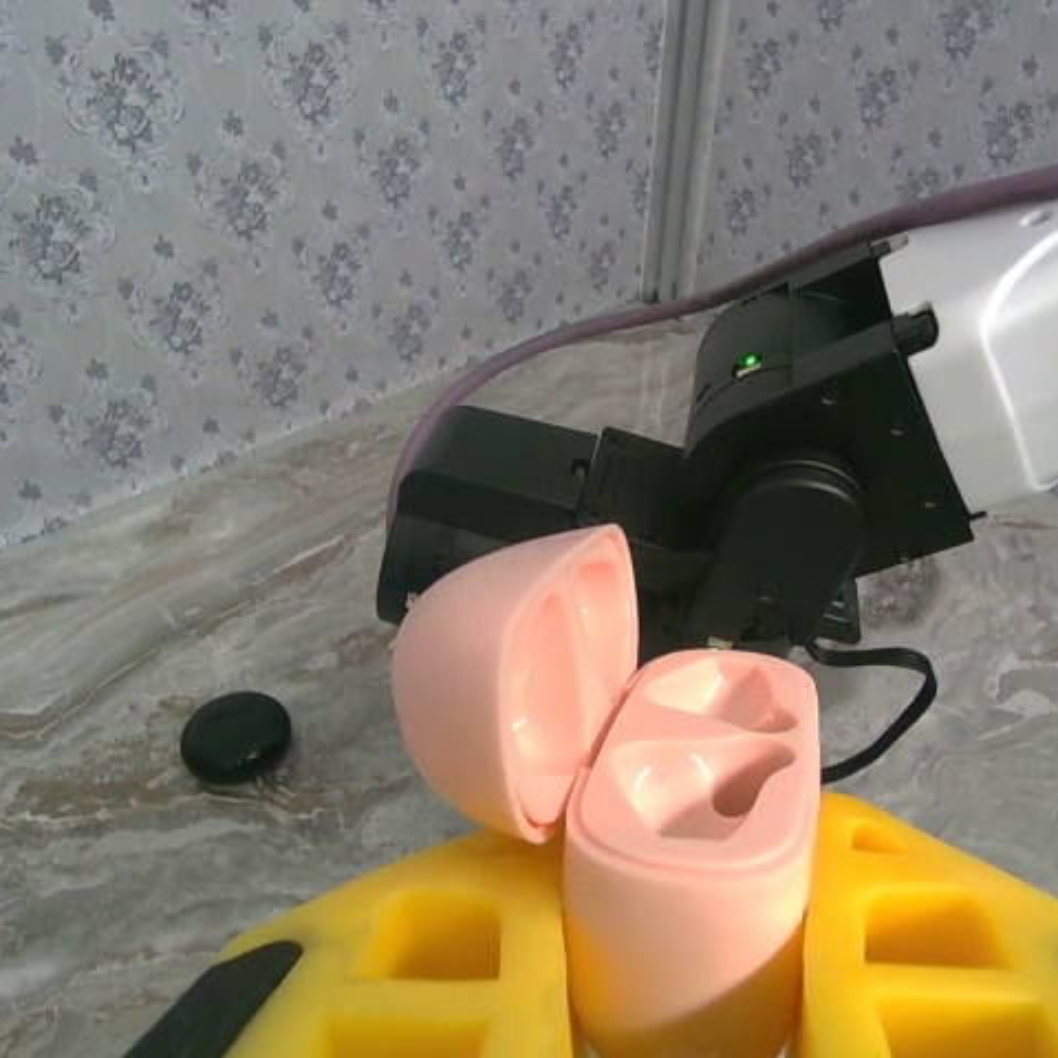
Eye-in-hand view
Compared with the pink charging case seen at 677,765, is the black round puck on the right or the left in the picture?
left
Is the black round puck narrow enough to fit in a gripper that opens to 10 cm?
yes
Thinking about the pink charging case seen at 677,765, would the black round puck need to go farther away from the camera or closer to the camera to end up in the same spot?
closer
